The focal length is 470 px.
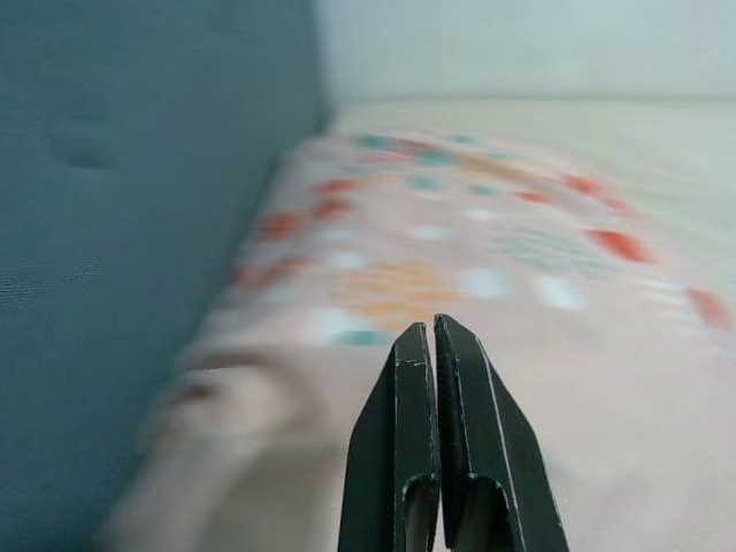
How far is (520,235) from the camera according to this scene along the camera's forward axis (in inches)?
10.80

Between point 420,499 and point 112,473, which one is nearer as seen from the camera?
point 420,499

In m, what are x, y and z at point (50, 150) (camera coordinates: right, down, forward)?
(-0.109, -0.042, 0.155)

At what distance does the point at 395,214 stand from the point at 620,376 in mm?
180

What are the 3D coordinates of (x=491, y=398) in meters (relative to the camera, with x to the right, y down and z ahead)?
(0.020, 0.021, 0.079)

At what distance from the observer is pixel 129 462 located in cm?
18.7

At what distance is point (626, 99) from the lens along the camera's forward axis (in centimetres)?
86.1

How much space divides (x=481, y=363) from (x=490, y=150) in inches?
14.10

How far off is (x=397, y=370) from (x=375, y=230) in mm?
233

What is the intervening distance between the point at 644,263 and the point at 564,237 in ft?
0.14

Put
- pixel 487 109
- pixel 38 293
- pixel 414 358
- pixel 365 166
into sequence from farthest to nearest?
pixel 487 109 > pixel 365 166 > pixel 38 293 > pixel 414 358

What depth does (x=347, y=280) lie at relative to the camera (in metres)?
0.27

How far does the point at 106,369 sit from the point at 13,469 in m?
0.04

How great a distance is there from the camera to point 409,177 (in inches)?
14.96

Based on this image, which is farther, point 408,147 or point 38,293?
point 408,147

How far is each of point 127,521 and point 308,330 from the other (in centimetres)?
10.9

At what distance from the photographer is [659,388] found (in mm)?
193

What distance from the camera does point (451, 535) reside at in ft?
0.24

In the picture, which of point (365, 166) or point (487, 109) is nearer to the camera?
point (365, 166)

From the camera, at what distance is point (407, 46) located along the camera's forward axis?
2.692ft

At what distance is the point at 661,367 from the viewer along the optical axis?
20.1 centimetres

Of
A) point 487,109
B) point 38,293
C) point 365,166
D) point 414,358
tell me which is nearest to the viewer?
point 414,358

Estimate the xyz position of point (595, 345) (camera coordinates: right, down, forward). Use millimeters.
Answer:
(98, 31, 206)
